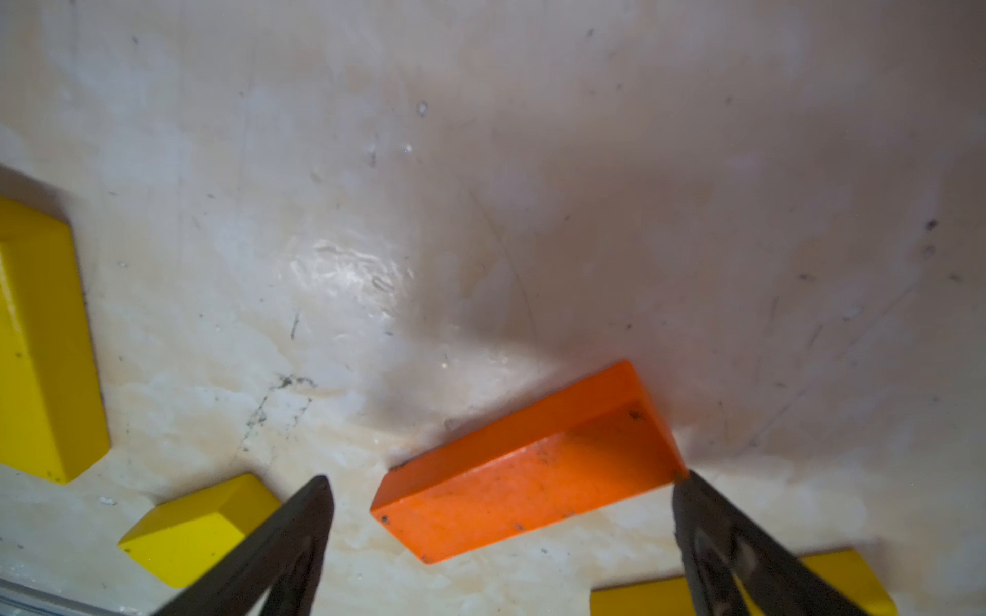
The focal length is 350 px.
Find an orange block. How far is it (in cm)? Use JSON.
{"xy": [583, 450], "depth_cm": 8.7}
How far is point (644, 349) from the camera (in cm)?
9.0
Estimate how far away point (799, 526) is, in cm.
11.0
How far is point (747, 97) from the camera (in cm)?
6.5
